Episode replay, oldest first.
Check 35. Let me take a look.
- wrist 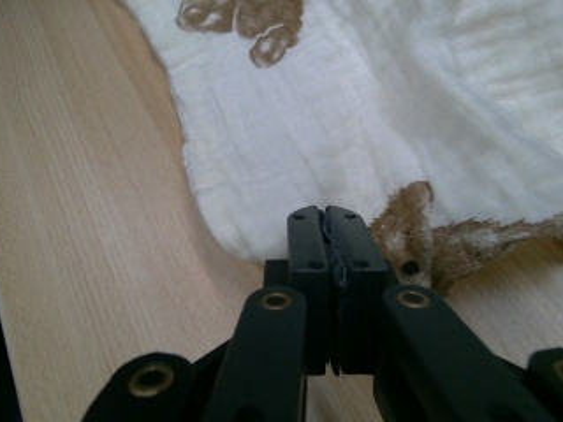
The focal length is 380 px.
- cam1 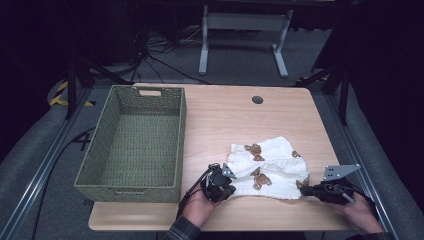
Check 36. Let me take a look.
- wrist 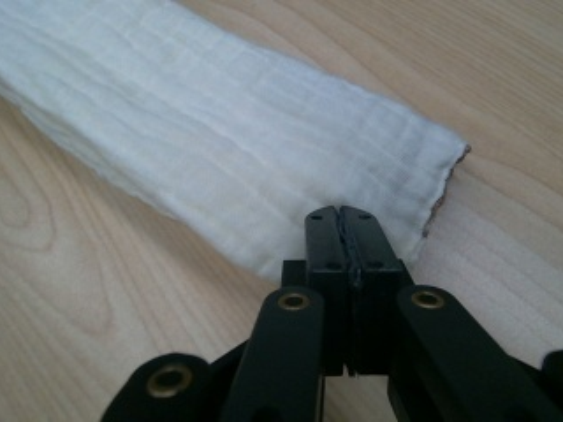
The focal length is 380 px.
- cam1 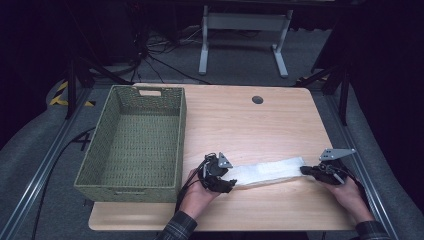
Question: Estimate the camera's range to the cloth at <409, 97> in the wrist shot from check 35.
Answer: 13.9 cm

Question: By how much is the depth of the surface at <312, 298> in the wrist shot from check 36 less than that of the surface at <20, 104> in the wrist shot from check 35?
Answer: 11.2 cm

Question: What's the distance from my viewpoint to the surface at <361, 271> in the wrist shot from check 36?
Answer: 7.4 cm

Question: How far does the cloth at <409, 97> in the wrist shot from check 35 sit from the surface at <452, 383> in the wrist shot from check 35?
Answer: 11.2 cm

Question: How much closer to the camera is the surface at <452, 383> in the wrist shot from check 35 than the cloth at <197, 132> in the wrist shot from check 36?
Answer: 7.0 cm

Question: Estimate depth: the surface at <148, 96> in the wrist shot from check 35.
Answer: 17.1 cm

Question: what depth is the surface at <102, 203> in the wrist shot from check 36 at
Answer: 13.4 cm

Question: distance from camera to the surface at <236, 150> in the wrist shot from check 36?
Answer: 11.4 cm

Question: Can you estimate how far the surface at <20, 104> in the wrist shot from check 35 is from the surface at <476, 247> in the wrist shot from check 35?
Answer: 20.2 cm

